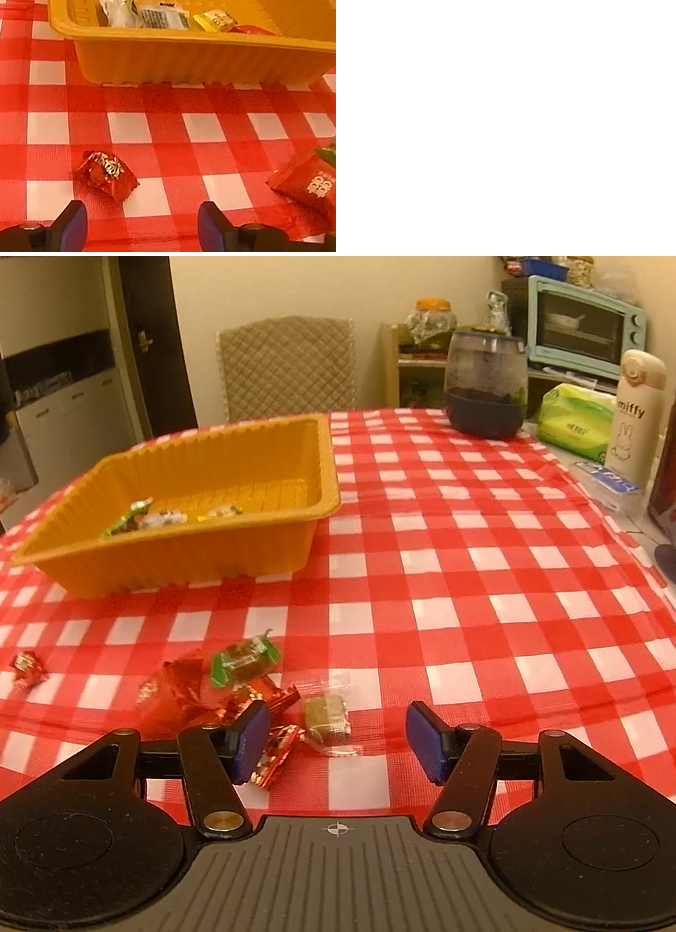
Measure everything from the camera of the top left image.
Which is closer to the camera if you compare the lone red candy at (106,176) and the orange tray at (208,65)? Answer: lone red candy
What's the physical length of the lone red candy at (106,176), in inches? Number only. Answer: 1.4
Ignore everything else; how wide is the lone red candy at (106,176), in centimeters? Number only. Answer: 2.2
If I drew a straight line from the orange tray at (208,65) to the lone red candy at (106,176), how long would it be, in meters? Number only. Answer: 0.126
